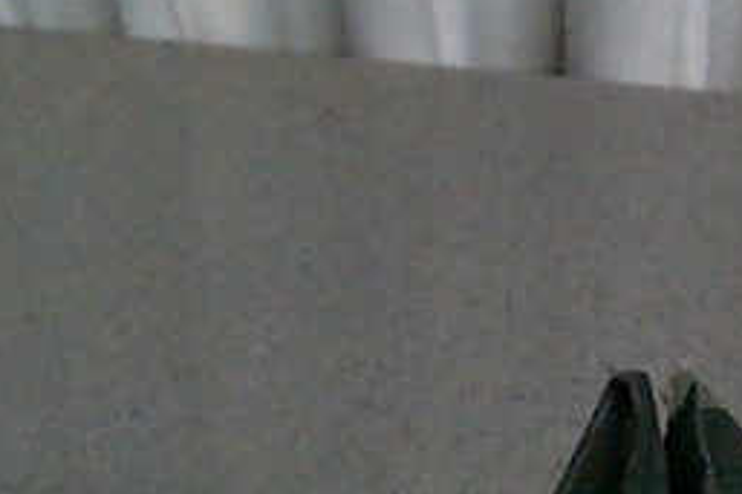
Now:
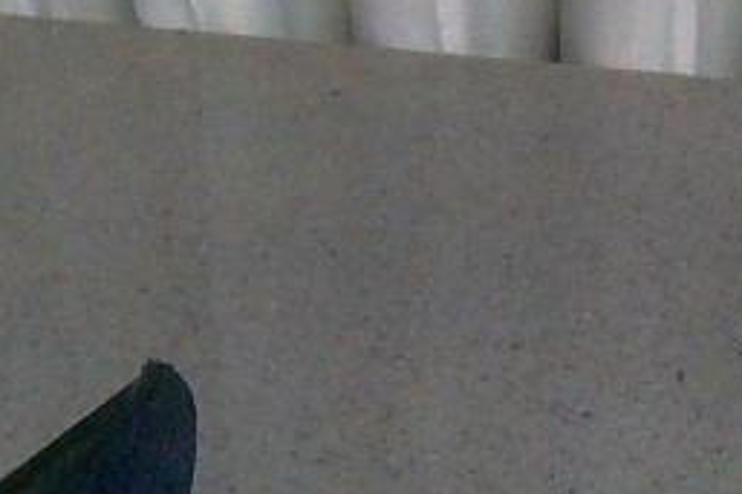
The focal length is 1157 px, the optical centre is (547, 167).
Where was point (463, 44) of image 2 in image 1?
[463, 55]
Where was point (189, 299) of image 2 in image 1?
[169, 342]
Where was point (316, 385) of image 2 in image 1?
[301, 442]
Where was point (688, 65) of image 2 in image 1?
[699, 77]
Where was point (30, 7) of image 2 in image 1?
[10, 13]
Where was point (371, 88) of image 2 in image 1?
[366, 103]
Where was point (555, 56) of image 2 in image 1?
[560, 68]
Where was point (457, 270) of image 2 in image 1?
[454, 309]
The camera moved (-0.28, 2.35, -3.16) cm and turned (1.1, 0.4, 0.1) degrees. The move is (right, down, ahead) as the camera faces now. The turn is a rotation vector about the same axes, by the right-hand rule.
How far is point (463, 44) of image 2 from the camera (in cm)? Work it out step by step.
Same point in image 1: (463, 55)
Lens distortion: small
With the camera's turn undone = (463, 55) rotated by (-1.1, -0.4, -0.1) degrees = (455, 77)
Disparity in y = 77 - 44 = 33 px
Pixels from centre = 77 - 167 = -90 px
Depth = (focal length * move down - pixels from centre * move ahead) / disparity = (1157 * 2.35 - (-90) * (-3.16)) / 33 = (2718.95 - 284.4) / 33 = 2434.55 / 33 = 73.8 cm
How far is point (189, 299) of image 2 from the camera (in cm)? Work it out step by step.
Same point in image 1: (169, 342)
Lens distortion: small
With the camera's turn undone = (169, 342) rotated by (-1.1, -0.4, -0.1) degrees = (159, 366)
Disparity in y = 366 - 299 = 67 px
Pixels from centre = 366 - 167 = 199 px
Depth = (focal length * move down - pixels from centre * move ahead) / disparity = (1157 * 2.35 - 199 * (-3.16)) / 67 = (2718.95 - (-628.84)) / 67 = 3347.79 / 67 = 50.0 cm
